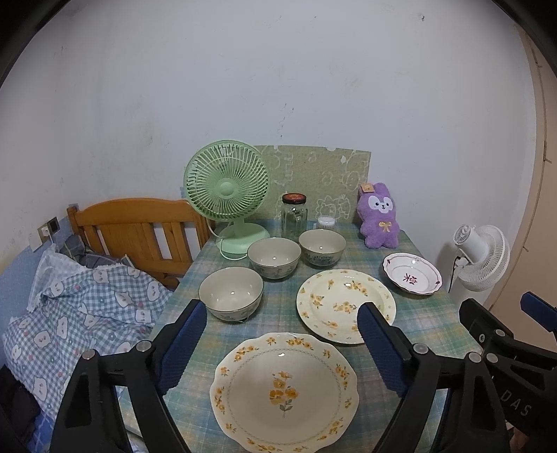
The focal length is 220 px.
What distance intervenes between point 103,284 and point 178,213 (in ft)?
1.528

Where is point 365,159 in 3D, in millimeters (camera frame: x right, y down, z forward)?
(292, -229, 666)

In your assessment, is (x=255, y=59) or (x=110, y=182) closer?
(x=255, y=59)

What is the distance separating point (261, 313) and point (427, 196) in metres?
0.738

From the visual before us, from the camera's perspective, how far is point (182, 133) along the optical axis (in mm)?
660

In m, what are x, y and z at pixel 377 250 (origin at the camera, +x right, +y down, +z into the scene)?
(0.308, 0.072, 0.615)

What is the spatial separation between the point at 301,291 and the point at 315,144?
0.468 m

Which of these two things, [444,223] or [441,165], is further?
[444,223]

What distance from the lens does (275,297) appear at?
1.504 ft

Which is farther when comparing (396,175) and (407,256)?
(396,175)

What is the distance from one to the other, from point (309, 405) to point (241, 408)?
101 millimetres

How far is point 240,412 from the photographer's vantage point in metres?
0.217

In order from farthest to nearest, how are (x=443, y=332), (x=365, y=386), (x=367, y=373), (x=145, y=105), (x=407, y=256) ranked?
(x=145, y=105) → (x=407, y=256) → (x=443, y=332) → (x=367, y=373) → (x=365, y=386)

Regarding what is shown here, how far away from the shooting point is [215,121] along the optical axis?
2.101ft

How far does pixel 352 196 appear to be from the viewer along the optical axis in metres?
0.727

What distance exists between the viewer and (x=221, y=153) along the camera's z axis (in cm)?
46.4

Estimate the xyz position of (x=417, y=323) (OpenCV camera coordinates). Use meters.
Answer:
(0.297, 0.200, 0.356)

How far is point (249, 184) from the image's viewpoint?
0.500 meters

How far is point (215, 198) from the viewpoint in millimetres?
499

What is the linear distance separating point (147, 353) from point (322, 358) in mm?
312

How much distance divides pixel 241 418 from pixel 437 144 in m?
0.946

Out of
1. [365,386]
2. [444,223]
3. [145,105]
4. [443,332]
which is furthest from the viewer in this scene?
[444,223]

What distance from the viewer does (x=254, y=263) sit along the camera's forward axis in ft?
1.527
